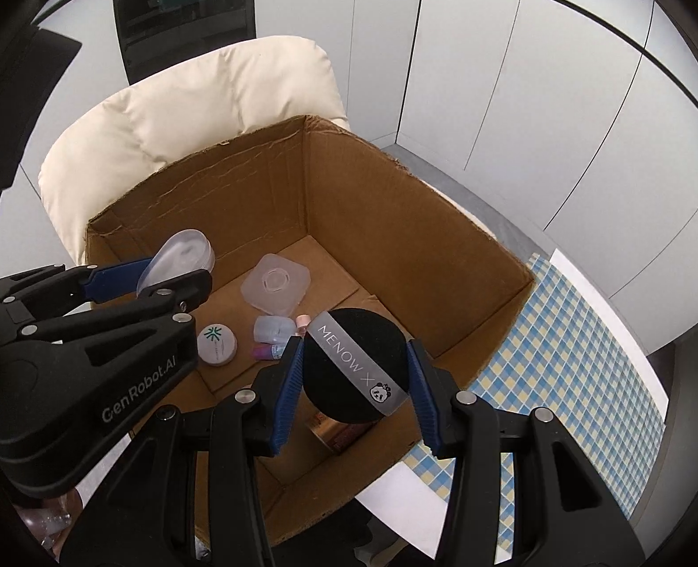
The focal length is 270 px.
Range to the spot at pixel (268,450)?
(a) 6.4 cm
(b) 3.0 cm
a
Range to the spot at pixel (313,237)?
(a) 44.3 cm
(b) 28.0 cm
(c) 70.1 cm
a
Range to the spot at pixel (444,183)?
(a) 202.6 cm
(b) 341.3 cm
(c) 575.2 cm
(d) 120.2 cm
d
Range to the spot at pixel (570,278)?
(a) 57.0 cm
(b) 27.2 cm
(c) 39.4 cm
c
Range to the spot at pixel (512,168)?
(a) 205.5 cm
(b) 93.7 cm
b
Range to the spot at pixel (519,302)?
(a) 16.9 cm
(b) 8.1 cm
a
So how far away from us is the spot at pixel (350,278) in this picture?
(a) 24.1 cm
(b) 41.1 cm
b
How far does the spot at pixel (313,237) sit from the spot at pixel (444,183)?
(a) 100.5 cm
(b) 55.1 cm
a
